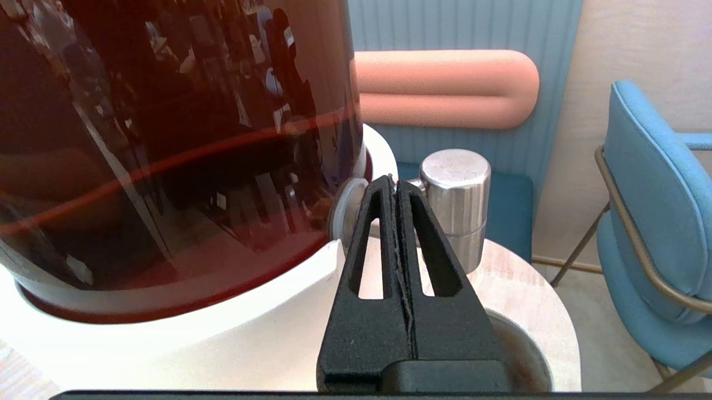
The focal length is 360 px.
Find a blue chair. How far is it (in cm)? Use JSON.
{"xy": [656, 221], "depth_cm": 60.4}
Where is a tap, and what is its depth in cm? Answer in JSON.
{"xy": [456, 205], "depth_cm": 11.9}
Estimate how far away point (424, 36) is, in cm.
100.2
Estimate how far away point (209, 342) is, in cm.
11.1
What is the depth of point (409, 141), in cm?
121.4
